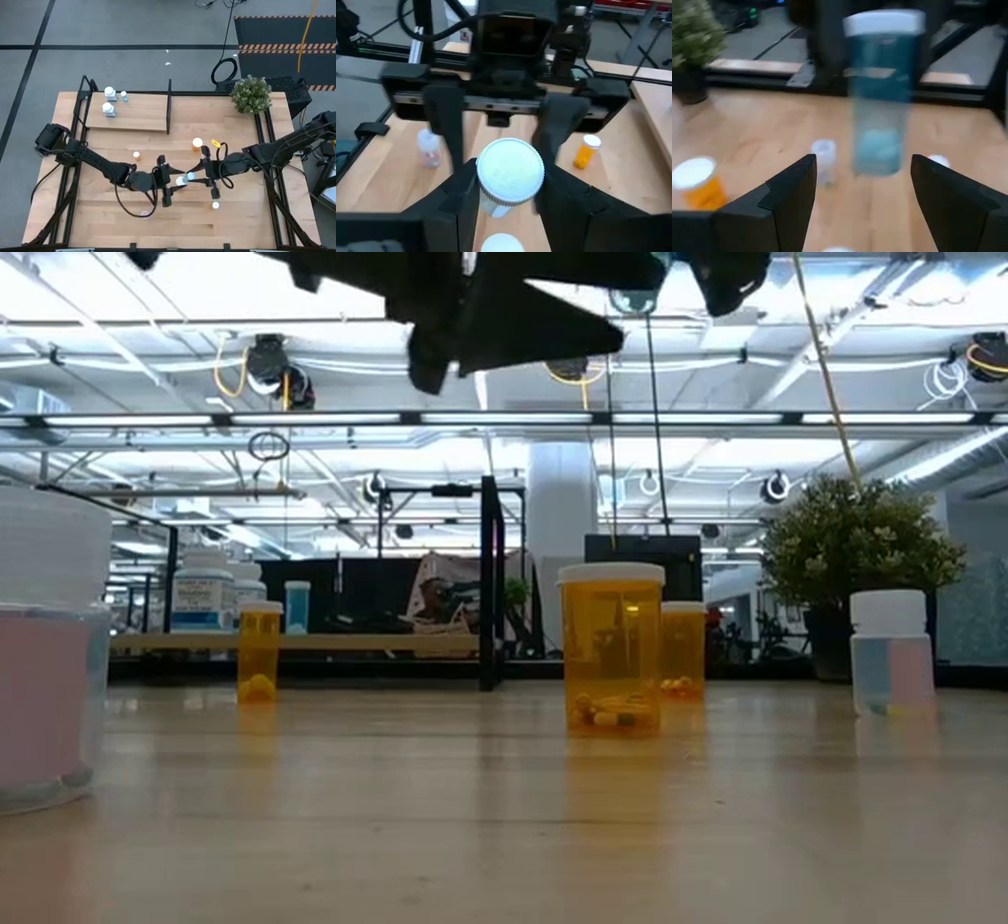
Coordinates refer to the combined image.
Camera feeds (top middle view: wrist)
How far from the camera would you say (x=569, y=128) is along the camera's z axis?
0.165 m

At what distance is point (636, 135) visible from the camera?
488mm

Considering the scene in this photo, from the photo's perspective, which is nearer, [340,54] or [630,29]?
[340,54]

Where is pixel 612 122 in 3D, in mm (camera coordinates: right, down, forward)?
(233, -8, 514)

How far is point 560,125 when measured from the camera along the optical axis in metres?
0.162

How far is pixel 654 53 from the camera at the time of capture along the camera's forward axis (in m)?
2.978

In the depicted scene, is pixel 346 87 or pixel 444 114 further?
pixel 346 87

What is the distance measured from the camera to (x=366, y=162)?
0.354 metres

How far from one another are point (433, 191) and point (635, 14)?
181.32 inches

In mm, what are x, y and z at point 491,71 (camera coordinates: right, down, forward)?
(-10, -40, 168)

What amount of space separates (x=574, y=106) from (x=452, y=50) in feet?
1.984

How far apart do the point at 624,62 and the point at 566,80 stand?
2571 millimetres

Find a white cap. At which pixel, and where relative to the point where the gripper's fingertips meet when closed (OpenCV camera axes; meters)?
[511,171], offset (0.003, -0.001, -0.018)

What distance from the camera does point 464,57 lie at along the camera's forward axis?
0.632 meters

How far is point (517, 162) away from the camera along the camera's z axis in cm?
9.4

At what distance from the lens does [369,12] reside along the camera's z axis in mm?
3197

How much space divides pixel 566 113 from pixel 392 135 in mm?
352

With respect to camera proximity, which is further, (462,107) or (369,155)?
(369,155)
